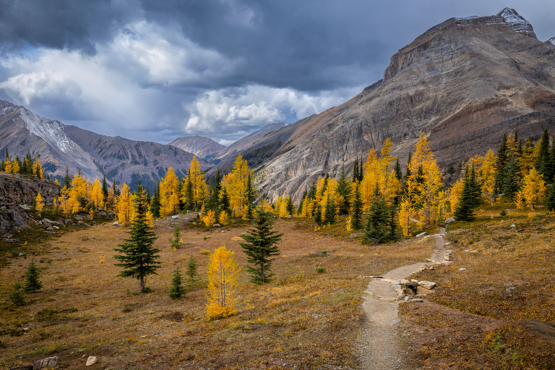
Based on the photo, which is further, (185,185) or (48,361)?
(185,185)

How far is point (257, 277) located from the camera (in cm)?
2569

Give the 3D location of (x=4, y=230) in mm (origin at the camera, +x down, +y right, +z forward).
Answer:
(8179, -49198, 43000)

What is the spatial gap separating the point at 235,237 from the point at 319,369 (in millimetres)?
41990

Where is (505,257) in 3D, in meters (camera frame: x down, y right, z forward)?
(6.63, 20.84, 21.81)

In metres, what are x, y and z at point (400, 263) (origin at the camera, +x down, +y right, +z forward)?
(8.28, 13.05, 25.28)

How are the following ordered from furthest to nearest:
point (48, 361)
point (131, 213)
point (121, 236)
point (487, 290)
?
point (131, 213)
point (121, 236)
point (487, 290)
point (48, 361)

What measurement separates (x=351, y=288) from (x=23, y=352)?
69.7ft

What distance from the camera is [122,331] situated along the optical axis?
16.5m

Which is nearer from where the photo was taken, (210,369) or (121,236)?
(210,369)

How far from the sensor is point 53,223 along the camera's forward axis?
187ft

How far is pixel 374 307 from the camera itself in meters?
14.4

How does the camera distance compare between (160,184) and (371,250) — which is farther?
(160,184)

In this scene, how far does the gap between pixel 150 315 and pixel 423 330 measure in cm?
1945

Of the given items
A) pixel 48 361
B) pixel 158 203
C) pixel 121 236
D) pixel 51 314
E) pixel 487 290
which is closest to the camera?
pixel 48 361

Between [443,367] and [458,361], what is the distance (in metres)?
0.57

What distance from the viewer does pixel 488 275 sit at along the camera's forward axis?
1783cm

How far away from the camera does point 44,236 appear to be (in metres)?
48.7

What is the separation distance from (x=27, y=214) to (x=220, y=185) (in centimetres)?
4374

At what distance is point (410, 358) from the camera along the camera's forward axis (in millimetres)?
8953

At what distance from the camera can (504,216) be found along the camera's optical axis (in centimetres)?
3778

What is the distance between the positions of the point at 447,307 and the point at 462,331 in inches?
160

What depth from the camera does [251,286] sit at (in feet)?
84.3
